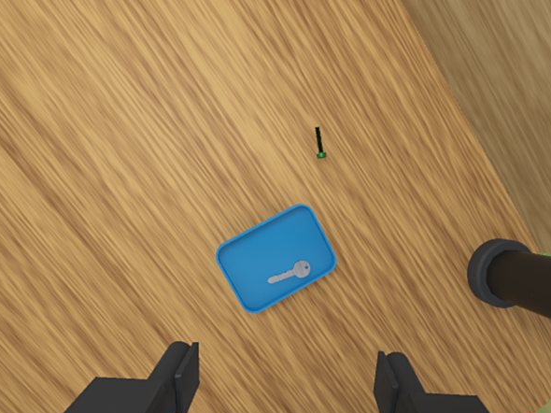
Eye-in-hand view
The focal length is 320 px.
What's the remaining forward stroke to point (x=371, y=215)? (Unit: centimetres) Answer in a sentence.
Counting only the direction the gripper points, point (x=371, y=215) is ahead of the jaw tips by 29.2 cm.

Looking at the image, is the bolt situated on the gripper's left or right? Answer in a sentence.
Relative to the gripper, the bolt is on the right.

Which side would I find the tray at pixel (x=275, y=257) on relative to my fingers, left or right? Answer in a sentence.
The tray is positioned to the gripper's left.

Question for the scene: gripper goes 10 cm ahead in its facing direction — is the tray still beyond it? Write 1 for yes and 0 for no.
1

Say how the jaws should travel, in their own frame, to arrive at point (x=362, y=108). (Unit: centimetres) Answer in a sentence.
The gripper-frame move from the fingertips to point (x=362, y=108) is 8.1 cm to the right, 12.3 cm up and 31.0 cm forward.

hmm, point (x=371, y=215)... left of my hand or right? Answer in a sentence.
Relative to the gripper, point (x=371, y=215) is on the right.

